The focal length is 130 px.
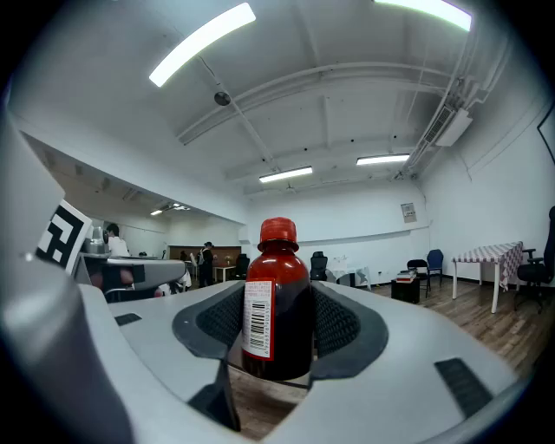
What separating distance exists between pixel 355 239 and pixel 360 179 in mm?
1858

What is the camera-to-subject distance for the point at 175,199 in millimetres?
2182

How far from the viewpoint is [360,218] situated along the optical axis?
11.844 feet

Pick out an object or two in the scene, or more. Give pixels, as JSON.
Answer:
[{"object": "bottle", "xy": [279, 299]}]

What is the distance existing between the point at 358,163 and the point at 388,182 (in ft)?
6.71

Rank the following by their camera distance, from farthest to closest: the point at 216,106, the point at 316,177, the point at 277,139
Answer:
the point at 316,177 → the point at 277,139 → the point at 216,106

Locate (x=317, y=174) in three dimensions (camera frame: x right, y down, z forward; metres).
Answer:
(1.221, -1.349, 3.909)

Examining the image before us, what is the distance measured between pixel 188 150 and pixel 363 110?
12.580 ft

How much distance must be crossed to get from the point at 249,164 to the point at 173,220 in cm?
674.1

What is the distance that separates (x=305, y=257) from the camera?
4.00 m

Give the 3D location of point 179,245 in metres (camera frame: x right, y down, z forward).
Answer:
(-5.497, 1.548, 6.161)

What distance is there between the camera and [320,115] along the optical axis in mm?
2138

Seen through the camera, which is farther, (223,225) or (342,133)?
(223,225)

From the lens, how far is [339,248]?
3.70 metres

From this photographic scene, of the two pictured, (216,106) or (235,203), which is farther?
(235,203)

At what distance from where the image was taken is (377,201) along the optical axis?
3.50m

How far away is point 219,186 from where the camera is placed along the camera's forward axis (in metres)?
3.49

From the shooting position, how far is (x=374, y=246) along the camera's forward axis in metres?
3.34
